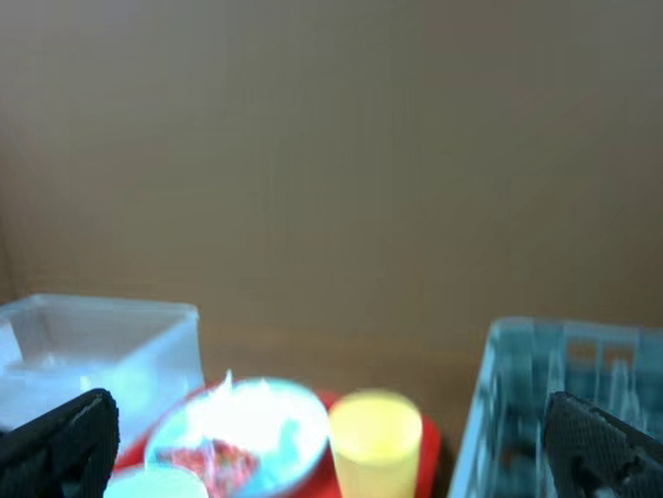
> How far ahead of the fingertips, along the gripper's axis, is the plate at pixel (x=274, y=421) (centimetres)? Format: JSON
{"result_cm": 29.9}
> sideways + vertical offset from gripper axis to the plate at pixel (x=274, y=421)
Answer in centimetres. Format: JSON Count right and up as positive.
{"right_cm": -6.4, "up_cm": -30.9}
